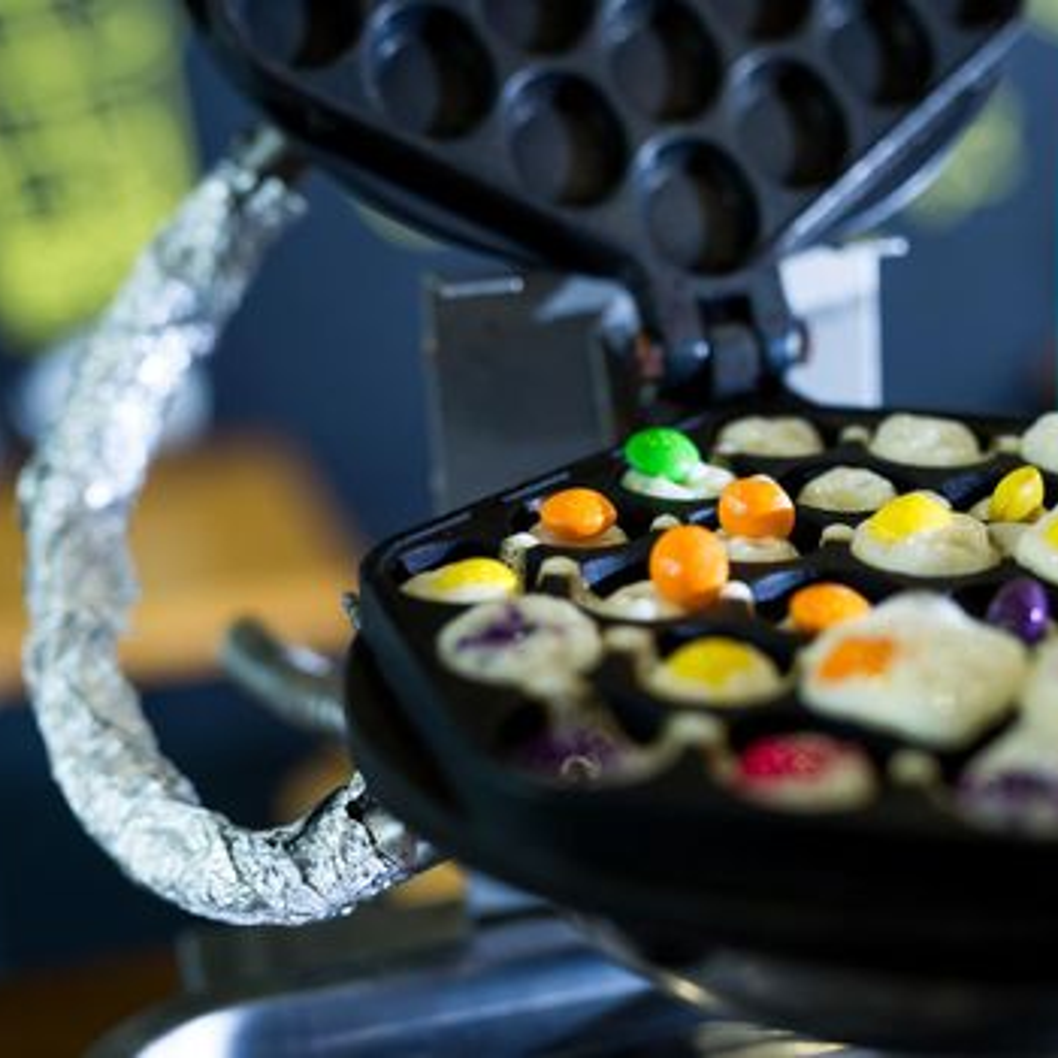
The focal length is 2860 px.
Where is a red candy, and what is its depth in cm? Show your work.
Position in the image: (790, 760)
Endpoints: (739, 766), (847, 751)
Size in pixels = sqrt((847 - 739)^2 + (766 - 751)^2) = 109 px
Physical size: about 1.5 cm
Depth = focal length * physical size / size in pixels = 2860 * 1.5 / 109 = 39.4 cm
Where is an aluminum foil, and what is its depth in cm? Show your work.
Position in the image: (104, 587)
Endpoints: (201, 182), (201, 914)
Size in pixels = 914 - 182 = 732 px
Physical size: about 13.7 cm
Depth = focal length * physical size / size in pixels = 2860 * 13.7 / 732 = 53.5 cm
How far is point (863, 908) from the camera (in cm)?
35.5
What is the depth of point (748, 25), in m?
0.546
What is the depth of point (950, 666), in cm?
39.7
